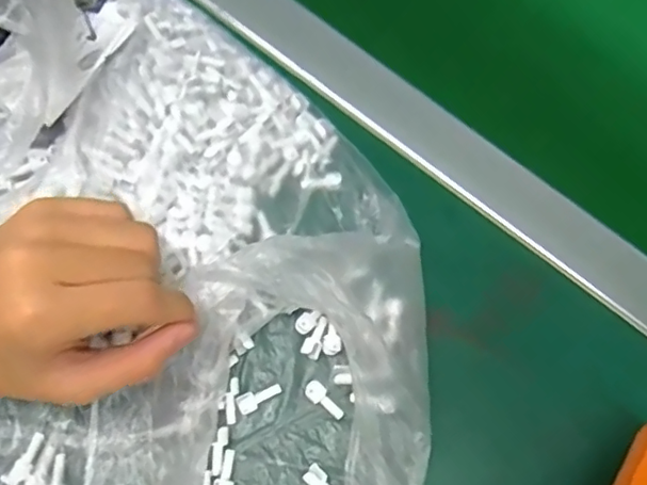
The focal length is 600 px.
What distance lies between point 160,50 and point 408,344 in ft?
0.695

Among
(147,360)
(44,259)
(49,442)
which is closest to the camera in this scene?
(44,259)

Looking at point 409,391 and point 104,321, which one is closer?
point 104,321

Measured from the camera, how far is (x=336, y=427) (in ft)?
1.029

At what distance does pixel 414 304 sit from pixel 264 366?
0.088 meters

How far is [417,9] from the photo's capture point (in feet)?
3.121

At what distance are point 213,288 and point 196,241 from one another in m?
0.041

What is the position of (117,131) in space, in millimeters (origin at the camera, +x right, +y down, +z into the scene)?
(-109, -59, 318)

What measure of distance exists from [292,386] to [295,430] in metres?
0.022

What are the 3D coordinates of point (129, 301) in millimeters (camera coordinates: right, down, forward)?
(-78, 24, 242)

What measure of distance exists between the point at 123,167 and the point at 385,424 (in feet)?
0.632

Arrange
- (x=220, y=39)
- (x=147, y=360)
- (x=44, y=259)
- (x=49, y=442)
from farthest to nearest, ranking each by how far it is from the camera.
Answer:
1. (x=220, y=39)
2. (x=49, y=442)
3. (x=147, y=360)
4. (x=44, y=259)

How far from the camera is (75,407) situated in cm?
30.3

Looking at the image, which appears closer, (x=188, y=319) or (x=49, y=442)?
(x=188, y=319)

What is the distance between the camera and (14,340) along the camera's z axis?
230 millimetres

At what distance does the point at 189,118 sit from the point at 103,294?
12.7 cm

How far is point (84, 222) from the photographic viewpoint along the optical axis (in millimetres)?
260

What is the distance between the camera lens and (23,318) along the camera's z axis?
22.3 centimetres

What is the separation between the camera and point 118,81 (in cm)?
32.4

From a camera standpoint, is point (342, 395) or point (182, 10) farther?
point (182, 10)

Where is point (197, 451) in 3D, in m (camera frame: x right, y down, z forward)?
(-0.060, 0.100, 0.287)

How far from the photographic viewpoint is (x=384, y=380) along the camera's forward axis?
0.317 meters

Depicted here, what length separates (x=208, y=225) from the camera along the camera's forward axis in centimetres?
33.1
